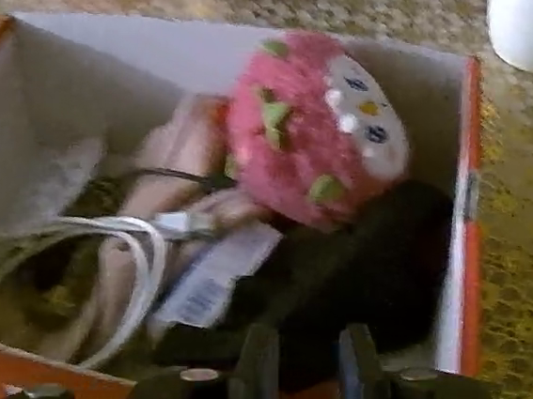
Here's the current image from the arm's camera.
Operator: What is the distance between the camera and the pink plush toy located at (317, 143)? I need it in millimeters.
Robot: Maybe 296 millimeters.
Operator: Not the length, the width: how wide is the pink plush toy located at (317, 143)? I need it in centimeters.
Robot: The pink plush toy located at (317, 143): about 7.7 centimeters.
